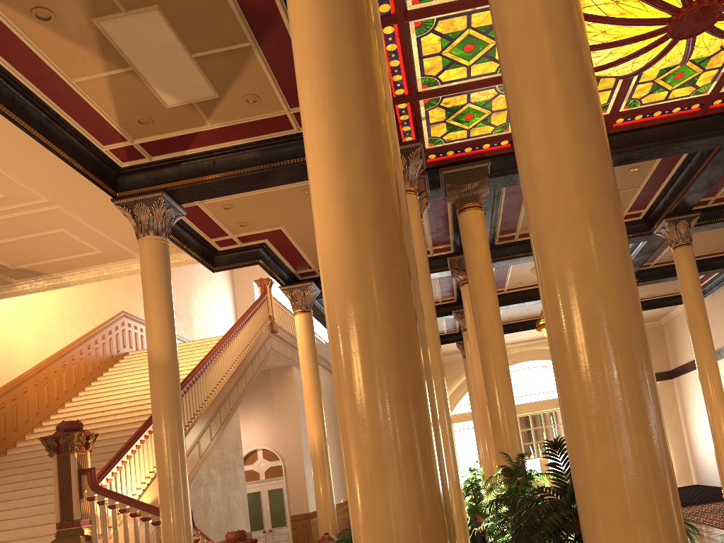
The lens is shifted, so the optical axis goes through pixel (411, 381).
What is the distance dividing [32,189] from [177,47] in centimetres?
349

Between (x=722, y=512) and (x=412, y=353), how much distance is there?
48.4 feet

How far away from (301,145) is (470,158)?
2366mm

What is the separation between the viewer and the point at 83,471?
24.3ft

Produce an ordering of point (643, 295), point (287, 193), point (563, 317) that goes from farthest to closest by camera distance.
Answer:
point (643, 295) > point (287, 193) > point (563, 317)

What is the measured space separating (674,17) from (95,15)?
16.1 ft

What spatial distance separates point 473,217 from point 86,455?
224 inches

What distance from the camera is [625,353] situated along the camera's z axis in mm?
2119

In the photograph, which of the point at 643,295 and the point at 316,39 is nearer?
the point at 316,39

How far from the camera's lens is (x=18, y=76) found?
5645mm

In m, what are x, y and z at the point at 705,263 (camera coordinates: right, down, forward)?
(7.42, -2.97, 15.52)

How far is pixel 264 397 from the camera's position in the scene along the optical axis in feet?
60.2

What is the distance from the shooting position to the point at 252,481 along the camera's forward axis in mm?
18184

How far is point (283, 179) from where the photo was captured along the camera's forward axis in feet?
25.3

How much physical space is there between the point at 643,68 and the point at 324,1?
5.00m

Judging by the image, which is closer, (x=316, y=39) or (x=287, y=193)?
(x=316, y=39)

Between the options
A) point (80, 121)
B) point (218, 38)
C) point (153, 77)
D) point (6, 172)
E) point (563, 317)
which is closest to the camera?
point (563, 317)

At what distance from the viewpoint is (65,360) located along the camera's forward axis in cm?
1366

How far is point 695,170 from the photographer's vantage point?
9585 mm

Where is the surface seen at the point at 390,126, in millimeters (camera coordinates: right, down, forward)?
(-125, -1358, 3285)

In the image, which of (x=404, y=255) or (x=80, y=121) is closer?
(x=404, y=255)

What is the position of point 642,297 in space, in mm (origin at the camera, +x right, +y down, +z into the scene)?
(7033, -2551, 18733)

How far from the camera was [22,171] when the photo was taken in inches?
291
